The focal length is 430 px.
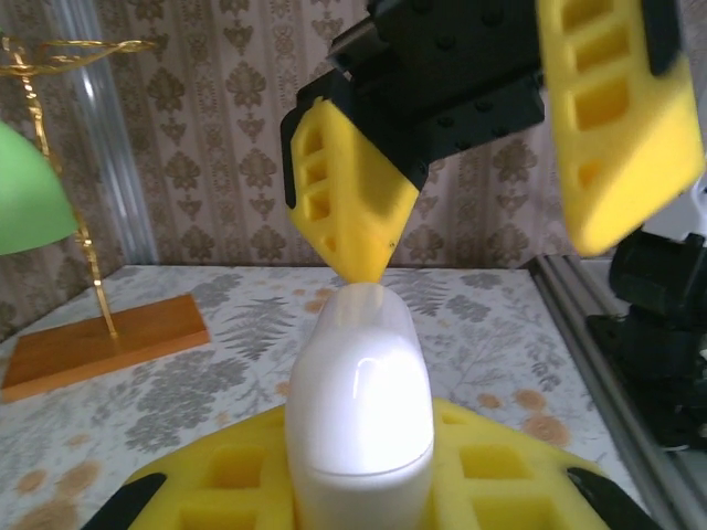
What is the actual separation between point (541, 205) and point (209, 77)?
0.574m

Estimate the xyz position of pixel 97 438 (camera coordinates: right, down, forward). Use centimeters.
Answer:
(-23.9, 16.0, 39.2)

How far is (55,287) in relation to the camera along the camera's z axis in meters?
0.660

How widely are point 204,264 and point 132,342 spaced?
339mm

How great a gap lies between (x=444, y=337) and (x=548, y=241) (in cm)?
31.4

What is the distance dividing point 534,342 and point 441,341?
0.105m

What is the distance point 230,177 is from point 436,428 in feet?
2.432

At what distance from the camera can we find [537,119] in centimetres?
16.0

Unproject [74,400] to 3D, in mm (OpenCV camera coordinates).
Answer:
(-295, 140, 444)

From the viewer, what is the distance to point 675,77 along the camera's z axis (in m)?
0.082

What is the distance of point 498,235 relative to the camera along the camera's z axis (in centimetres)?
71.7

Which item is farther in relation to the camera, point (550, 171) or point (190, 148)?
point (190, 148)

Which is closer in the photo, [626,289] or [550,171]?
[626,289]

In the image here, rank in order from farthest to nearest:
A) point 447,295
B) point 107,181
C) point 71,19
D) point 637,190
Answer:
point 107,181
point 71,19
point 447,295
point 637,190

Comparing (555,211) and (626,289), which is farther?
(555,211)

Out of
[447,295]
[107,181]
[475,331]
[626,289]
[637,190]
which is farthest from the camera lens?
[107,181]

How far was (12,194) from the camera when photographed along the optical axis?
343mm

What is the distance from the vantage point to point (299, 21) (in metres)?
0.640

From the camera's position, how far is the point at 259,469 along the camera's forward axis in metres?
0.069

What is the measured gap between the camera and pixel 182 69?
691mm

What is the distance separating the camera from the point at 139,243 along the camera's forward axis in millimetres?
816

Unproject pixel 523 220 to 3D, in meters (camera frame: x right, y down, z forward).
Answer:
(0.271, -0.074, 0.701)

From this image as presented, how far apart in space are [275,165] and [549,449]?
0.713m
